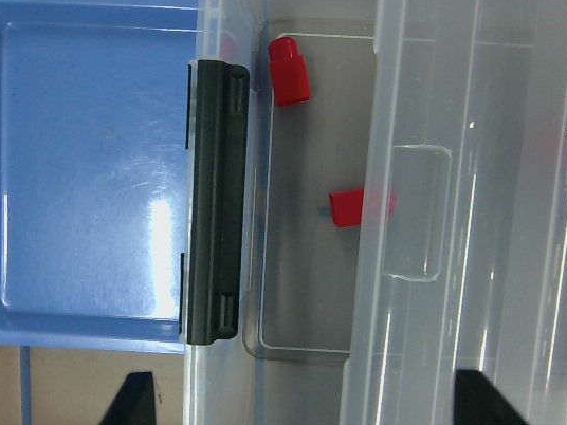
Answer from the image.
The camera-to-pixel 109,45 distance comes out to 46cm.
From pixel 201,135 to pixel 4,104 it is 28cm.
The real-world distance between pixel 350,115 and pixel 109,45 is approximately 24cm.
